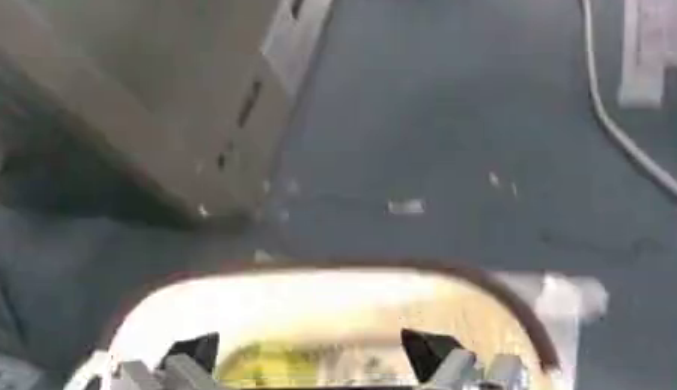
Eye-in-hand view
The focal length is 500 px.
Question: How far does the surface at (406, 59) lie from the point of view of this shot? Answer in inches.
Answer: The surface at (406, 59) appears at a camera distance of 27.6 inches.

Question: Is the surface at (188, 0) set back farther from the camera than the surface at (343, 27)? True or false?
Answer: False.

Question: Camera distance of the surface at (531, 68)? Answer in inches.
Answer: The depth of the surface at (531, 68) is 24.6 inches.

Question: What is the Euclidean distance between the surface at (343, 27) and the surface at (546, 381)? Answer in inches.
Answer: A string stretched from the surface at (343, 27) to the surface at (546, 381) would measure 24.2 inches.

Question: Can you tell if the surface at (546, 381) is closer to the camera than the surface at (653, 5)? True or false?
Answer: True.

